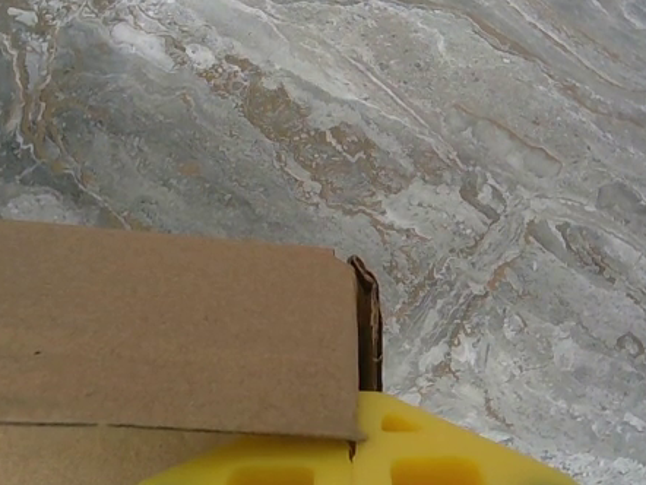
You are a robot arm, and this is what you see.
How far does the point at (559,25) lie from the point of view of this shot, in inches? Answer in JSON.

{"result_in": 13.1}

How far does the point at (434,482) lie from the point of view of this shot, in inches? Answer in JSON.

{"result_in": 2.9}

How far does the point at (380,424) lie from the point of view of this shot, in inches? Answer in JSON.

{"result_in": 3.3}

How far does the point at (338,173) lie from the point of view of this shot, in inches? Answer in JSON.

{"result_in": 11.5}

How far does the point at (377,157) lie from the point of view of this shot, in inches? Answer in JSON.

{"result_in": 11.7}

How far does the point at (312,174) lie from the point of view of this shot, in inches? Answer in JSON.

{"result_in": 11.4}

